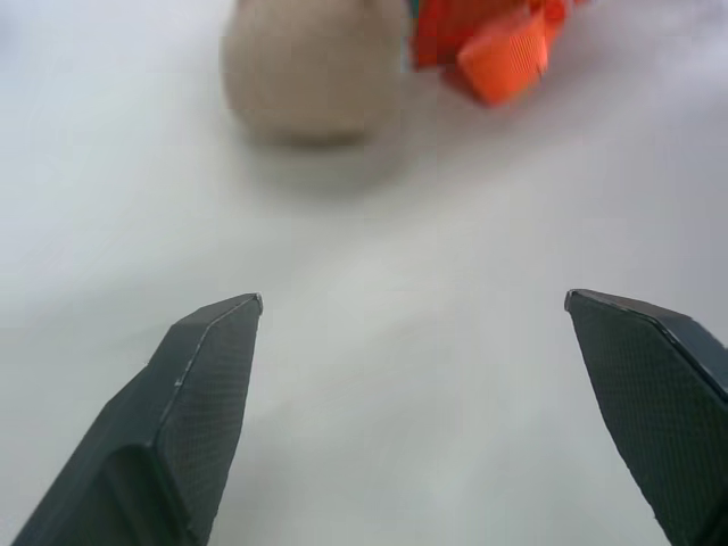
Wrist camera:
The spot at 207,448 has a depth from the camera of sixty-nine millimetres.
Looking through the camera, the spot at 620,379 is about eighty-one millimetres away.
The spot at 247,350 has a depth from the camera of ninety-two millimetres.
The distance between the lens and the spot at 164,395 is sixty-one millimetres.
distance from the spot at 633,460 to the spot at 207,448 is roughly seventy-two millimetres
